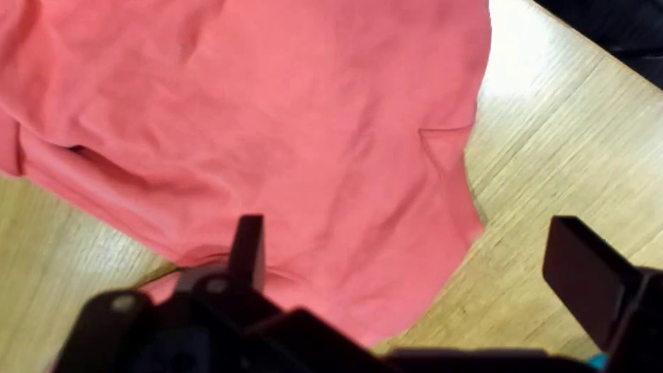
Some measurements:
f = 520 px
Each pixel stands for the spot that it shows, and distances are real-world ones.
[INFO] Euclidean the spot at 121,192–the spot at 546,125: 406 millimeters.
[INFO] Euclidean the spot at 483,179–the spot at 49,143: 418 millimeters.
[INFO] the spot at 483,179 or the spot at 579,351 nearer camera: The spot at 483,179.
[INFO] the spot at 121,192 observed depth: 519 millimeters.
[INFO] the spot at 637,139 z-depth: 462 millimeters.
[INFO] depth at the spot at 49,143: 497 millimeters.
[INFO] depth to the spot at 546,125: 463 millimeters.
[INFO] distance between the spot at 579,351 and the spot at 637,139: 244 millimeters.
